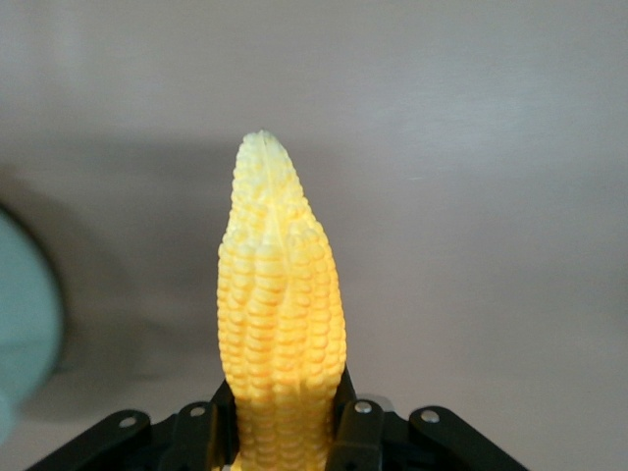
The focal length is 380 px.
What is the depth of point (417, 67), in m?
0.298
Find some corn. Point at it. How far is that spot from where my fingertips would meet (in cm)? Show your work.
Where the fingertips would meet: pixel (291, 375), depth ≈ 16.4 cm
Corn: pixel (282, 339), depth ≈ 11.0 cm
Ahead = object depth - fingertip depth = 11.0 - 16.4 = -5.4 cm
Right of the fingertips ≈ 0.1 cm
Down from the fingertips ≈ -3.0 cm
Straight-line distance = √(ahead² + right² + down²) = √((-5.4)² + 0.1² + (-3.0)²) = 6.2 cm
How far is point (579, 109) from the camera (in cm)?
30.0
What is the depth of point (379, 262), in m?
0.342
